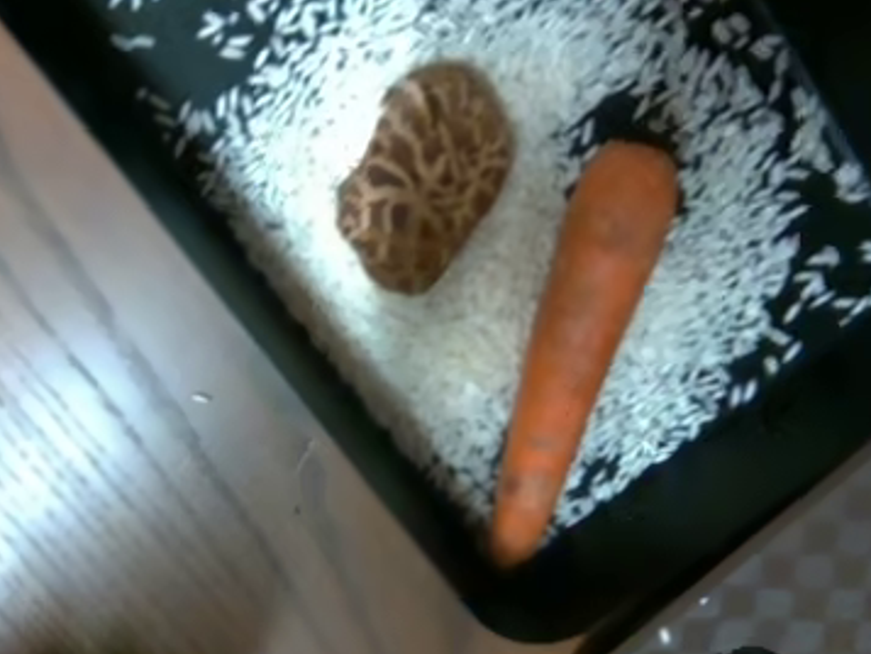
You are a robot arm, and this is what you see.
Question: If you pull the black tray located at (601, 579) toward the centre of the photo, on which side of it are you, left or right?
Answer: left

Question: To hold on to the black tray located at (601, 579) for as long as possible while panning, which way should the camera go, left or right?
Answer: right

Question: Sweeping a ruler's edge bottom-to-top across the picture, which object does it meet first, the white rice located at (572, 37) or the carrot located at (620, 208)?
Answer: the carrot

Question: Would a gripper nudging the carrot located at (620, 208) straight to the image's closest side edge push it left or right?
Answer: right

